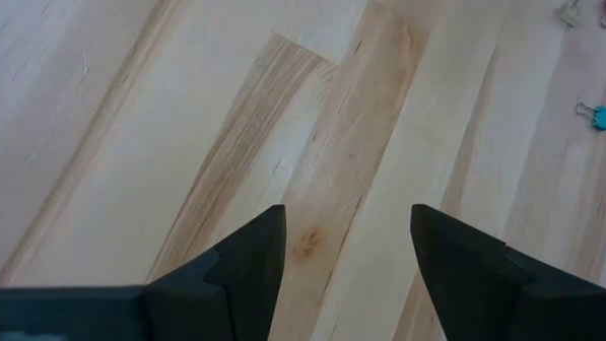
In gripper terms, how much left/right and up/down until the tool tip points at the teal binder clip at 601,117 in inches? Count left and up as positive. [-7.2, 0.3]
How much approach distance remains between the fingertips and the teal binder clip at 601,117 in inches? 4.8
